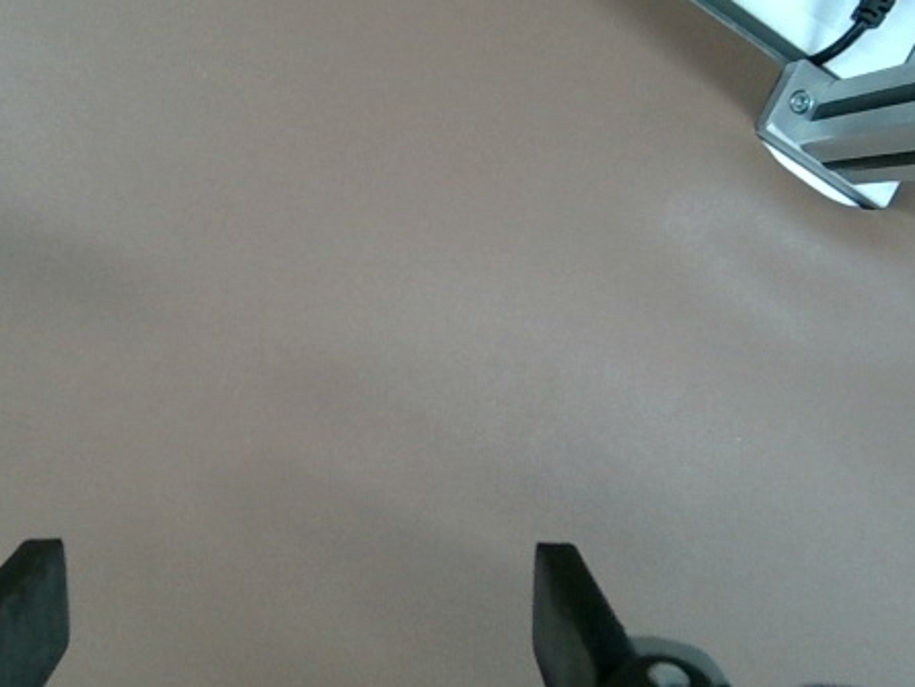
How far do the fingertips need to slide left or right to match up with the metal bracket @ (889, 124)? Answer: 0.240 m to the right
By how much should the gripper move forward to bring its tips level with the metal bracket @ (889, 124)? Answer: approx. 0.184 m
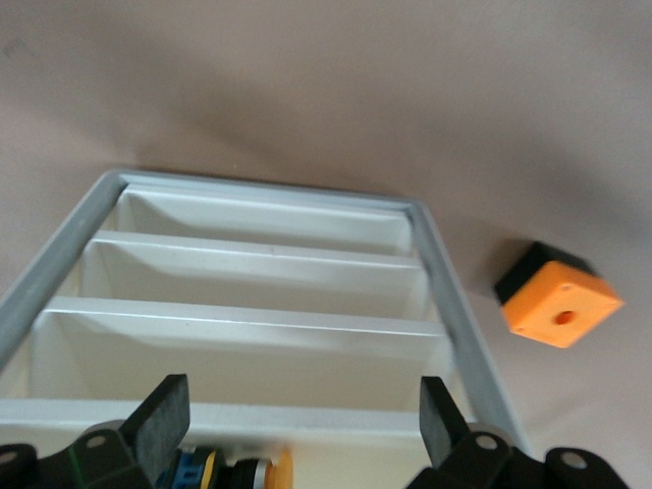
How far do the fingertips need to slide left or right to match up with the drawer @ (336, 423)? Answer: 0.014 m to the right
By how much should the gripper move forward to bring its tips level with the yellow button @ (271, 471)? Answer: approx. 0.039 m
